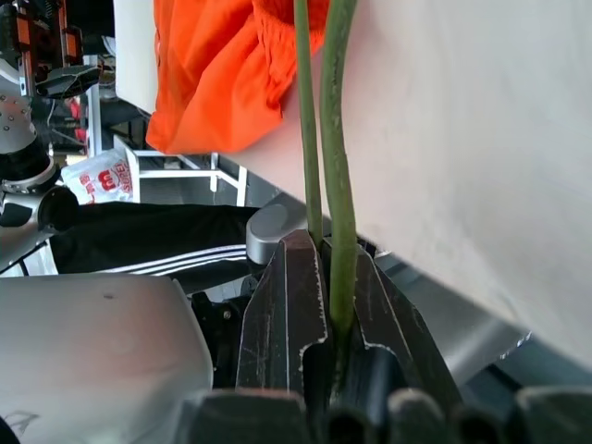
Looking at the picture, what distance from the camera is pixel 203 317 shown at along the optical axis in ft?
1.014

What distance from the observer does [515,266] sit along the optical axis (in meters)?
0.118

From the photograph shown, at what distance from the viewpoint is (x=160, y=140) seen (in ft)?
1.312

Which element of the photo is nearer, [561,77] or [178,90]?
[561,77]

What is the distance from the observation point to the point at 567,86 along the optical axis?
4.01 inches

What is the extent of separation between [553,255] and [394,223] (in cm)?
6.1

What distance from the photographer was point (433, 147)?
0.459 ft

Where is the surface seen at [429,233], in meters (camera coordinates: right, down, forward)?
(0.055, 0.005, 0.145)

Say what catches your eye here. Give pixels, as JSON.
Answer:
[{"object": "wire", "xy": [337, 186]}]

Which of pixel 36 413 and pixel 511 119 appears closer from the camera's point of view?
pixel 511 119

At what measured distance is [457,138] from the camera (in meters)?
0.132

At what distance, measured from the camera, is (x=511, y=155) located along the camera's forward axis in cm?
11.6

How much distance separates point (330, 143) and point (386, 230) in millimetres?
104

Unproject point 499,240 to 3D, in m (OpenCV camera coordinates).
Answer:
(0.070, 0.007, 0.122)

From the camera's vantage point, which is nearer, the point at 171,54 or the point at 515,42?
the point at 515,42

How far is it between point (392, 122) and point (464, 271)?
6.7 centimetres

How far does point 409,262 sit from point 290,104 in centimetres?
11.7

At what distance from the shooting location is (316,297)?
0.209ft
